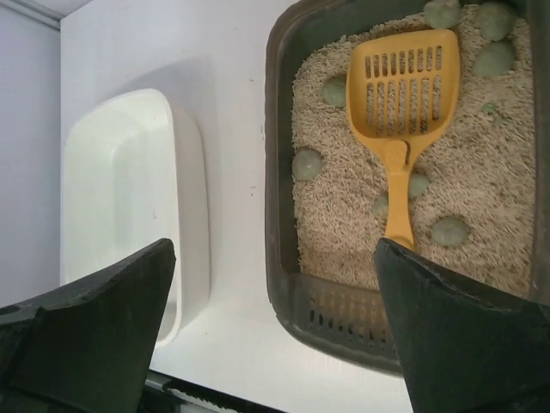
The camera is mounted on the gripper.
- Please estimate how far the spot at pixel (30, 189) lies from the litter among eight grey-green lumps at (339, 155). A rough figure will do.
- 0.69 m
- Compare the depth of the spot at pixel (293, 132) and the spot at pixel (204, 203). Which is farther?
- The spot at pixel (204, 203)
- camera to the spot at pixel (30, 189) longer than camera to the litter among eight grey-green lumps at (339, 155)?
- Yes
- Which is farther away in this picture, the spot at pixel (199, 228) or the spot at pixel (311, 158)?
- The spot at pixel (199, 228)
